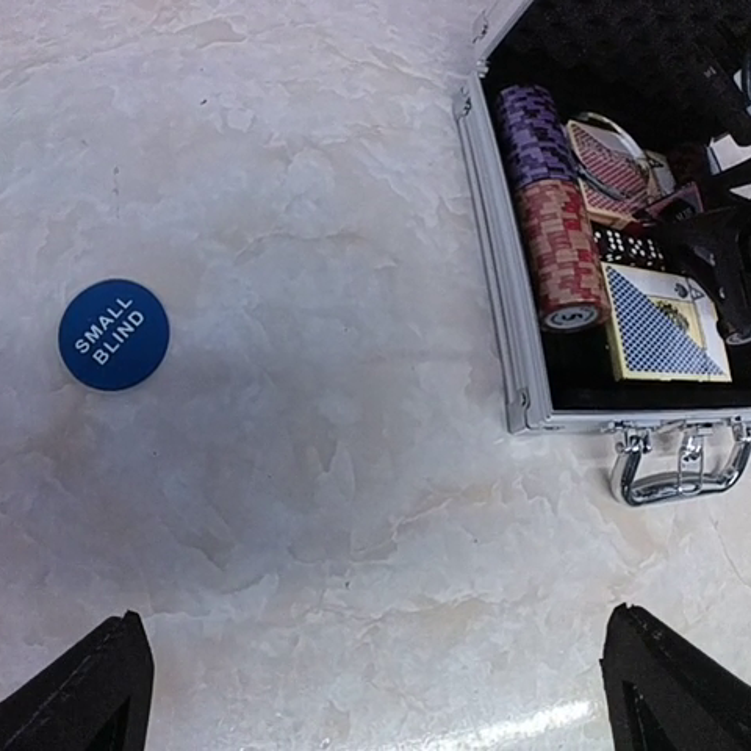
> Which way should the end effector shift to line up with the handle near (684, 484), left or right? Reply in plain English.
For alignment with the handle near (684, 484), the direction of travel is right.
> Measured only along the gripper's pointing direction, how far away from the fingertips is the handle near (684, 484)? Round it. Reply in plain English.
Along where the gripper points, the separation between its tips and the handle near (684, 484) is 14 cm.
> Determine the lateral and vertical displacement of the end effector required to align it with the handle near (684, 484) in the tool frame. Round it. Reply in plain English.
In the end effector's frame, pointing the fingers straight at the handle near (684, 484) calls for a shift of 17 cm right and 8 cm down.
